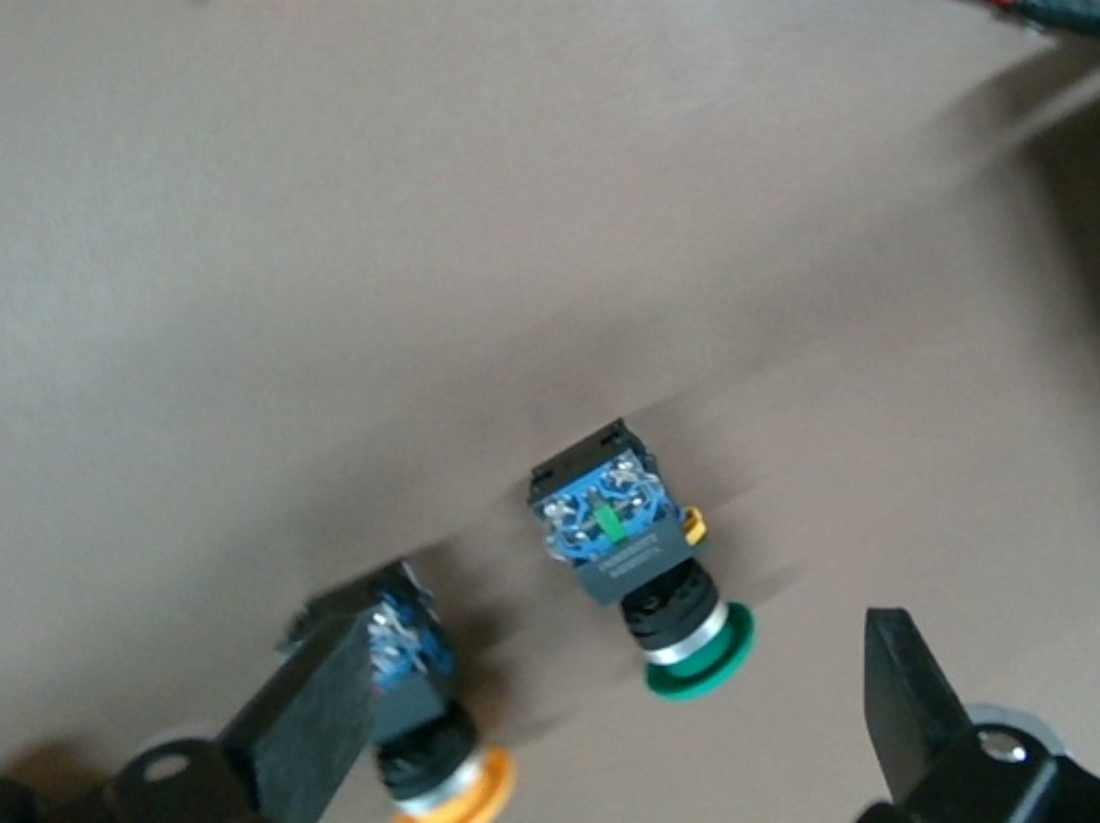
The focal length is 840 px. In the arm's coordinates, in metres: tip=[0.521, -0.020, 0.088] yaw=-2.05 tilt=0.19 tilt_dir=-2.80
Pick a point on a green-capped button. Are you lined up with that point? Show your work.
Green-capped button: at (638, 564)
Spot straight below the gripper: (603, 483)
Error right in the image ≈ 0.009 m
Error up in the image ≈ -0.024 m
Image right, in the arm's axes = (cos(yaw), sin(yaw)) = (cos(-2.05), sin(-2.05)) = (-0.461, -0.887)
Image up, in the arm's axes = (-sin(yaw), cos(yaw)) = (0.887, -0.461)
Move = error right × image right + error up × image up = 0.009 × (-0.461, -0.887) + (-0.024) × (0.887, -0.461) = (-0.025, 0.003) m
New position = tip + move = (0.521, -0.020) + (-0.025, 0.003) = (0.496, -0.017) m
Distance to move = √((-0.025)² + 0.003²) = 0.025 m
Lined up (within 0.02 m)? 0.025 ≥ 0.02, so no
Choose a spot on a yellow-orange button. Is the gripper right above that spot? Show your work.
Yellow-orange button: at (433, 737)
Spot straight below the gripper: (603, 483)
Error right in the image ≈ -0.053 m
Error up in the image ≈ -0.078 m
Image right, in the arm's axes = (cos(yaw), sin(yaw)) = (cos(-2.05), sin(-2.05)) = (-0.461, -0.887)
Image up, in the arm's axes = (-sin(yaw), cos(yaw)) = (0.887, -0.461)
Move = error right × image right + error up × image up = -0.053 × (-0.461, -0.887) + (-0.078) × (0.887, -0.461) = (-0.045, 0.083) m
New position = tip + move = (0.521, -0.020) + (-0.045, 0.083) = (0.476, 0.063) m
Distance to move = √((-0.045)² + 0.083²) = 0.094 m
Lined up (within 0.02 m)? 0.094 ≥ 0.02, so no
